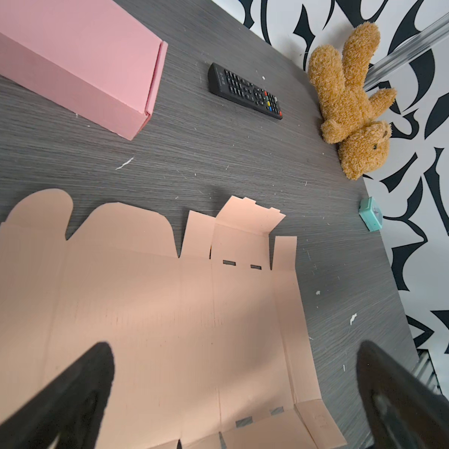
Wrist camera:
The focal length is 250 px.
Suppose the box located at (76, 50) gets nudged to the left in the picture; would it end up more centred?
no
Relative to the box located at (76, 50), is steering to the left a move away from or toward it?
toward
